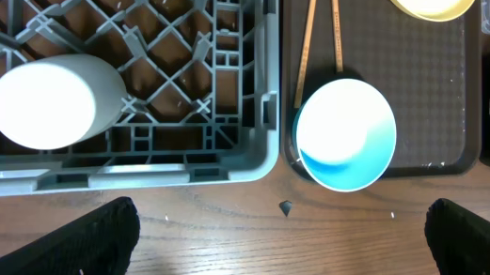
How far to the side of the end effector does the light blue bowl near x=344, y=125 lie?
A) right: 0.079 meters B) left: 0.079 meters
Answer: A
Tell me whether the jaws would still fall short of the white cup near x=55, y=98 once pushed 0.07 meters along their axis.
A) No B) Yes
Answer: B
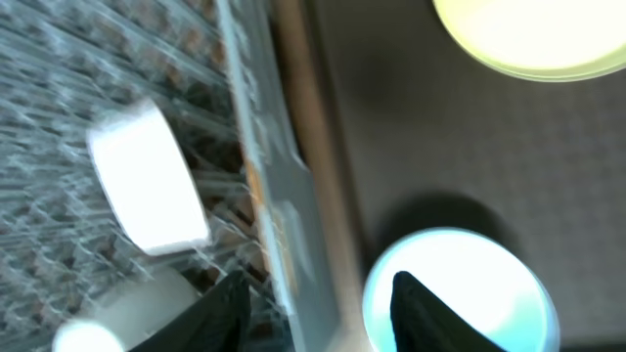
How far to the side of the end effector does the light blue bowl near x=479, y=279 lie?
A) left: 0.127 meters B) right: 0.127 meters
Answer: B
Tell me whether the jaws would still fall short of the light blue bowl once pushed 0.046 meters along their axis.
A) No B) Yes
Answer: B
